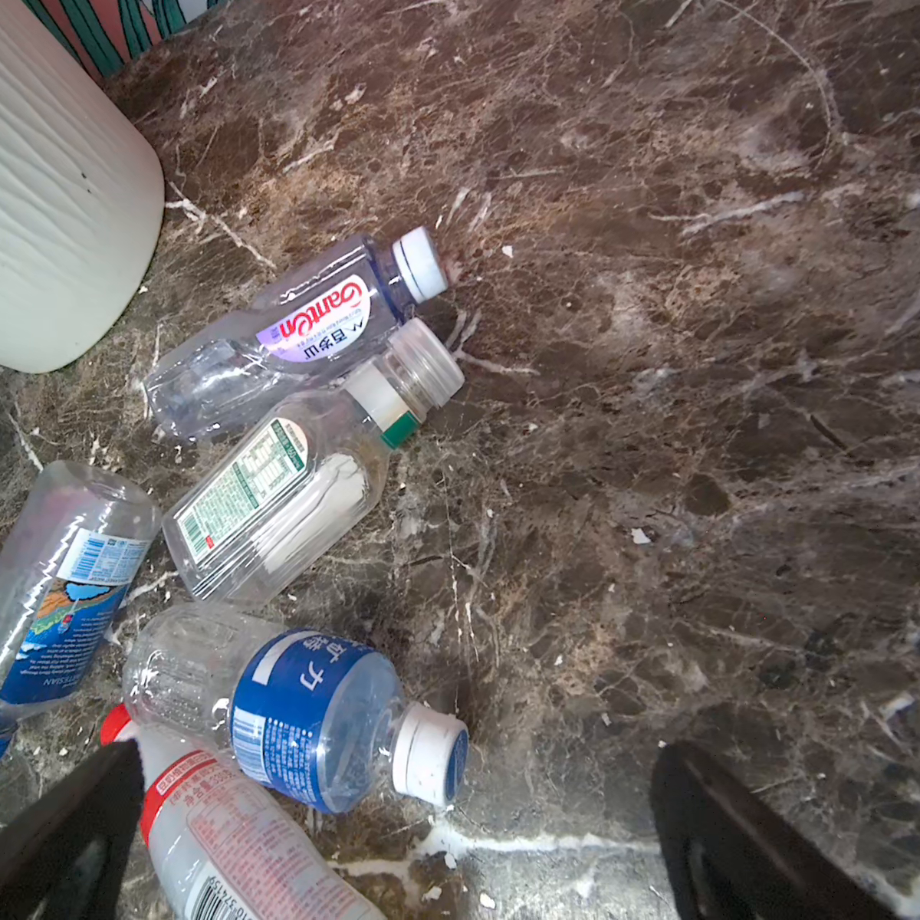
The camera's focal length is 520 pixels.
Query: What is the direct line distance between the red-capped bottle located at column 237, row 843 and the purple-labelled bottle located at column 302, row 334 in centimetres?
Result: About 21.8cm
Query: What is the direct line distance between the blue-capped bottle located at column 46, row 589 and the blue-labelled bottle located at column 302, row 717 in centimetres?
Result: About 18.2cm
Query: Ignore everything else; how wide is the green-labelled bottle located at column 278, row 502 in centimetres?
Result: About 6.6cm
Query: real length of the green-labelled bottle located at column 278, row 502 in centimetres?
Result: About 16.0cm
